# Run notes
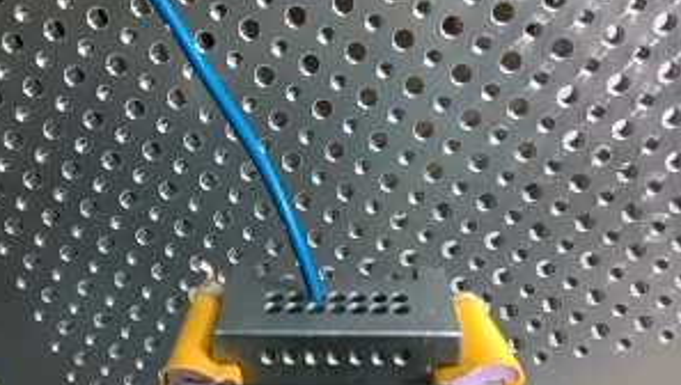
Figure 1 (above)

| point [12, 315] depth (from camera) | 353 millimeters |
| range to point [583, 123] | 295 millimeters |
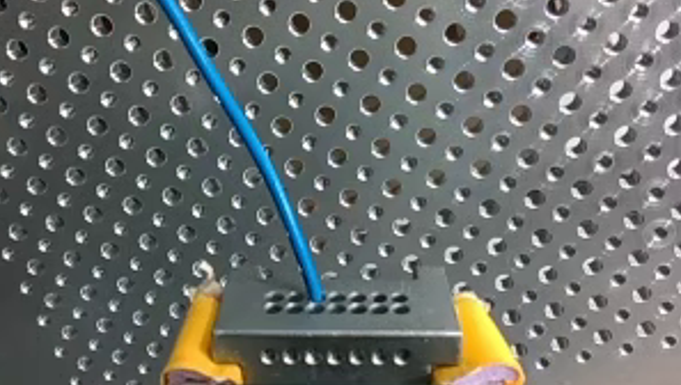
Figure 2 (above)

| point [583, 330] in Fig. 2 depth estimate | 336 millimeters |
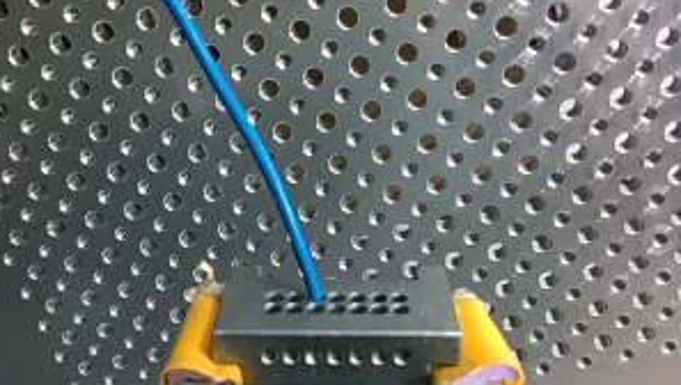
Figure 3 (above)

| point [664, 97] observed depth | 288 millimeters |
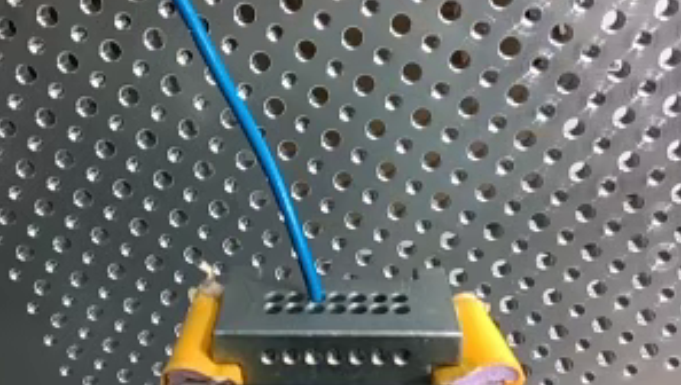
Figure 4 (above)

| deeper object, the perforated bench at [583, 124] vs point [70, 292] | point [70, 292] |
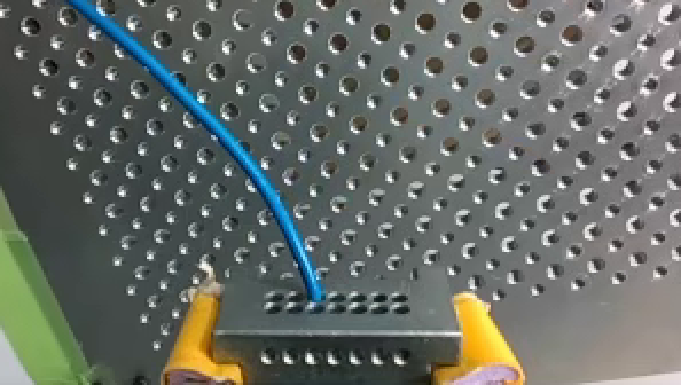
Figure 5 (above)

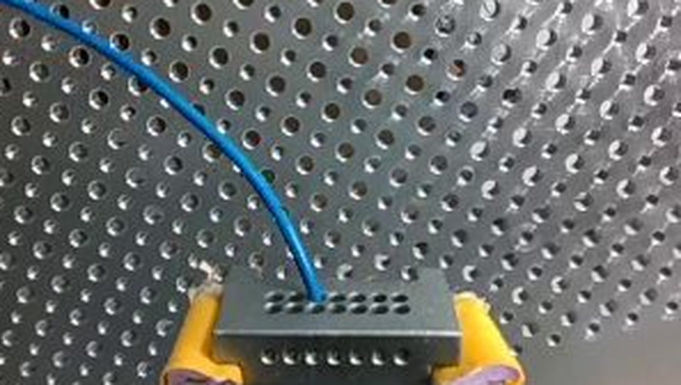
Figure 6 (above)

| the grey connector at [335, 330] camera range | 115 millimeters |
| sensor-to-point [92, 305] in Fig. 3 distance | 346 millimeters |
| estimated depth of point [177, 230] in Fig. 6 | 343 millimeters |
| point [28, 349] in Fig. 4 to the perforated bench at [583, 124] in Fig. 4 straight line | 294 millimeters |
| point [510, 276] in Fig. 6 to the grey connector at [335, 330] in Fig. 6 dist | 248 millimeters |
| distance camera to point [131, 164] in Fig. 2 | 314 millimeters |
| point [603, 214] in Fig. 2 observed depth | 311 millimeters |
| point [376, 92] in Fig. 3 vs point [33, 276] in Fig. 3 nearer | point [376, 92] in Fig. 3 |
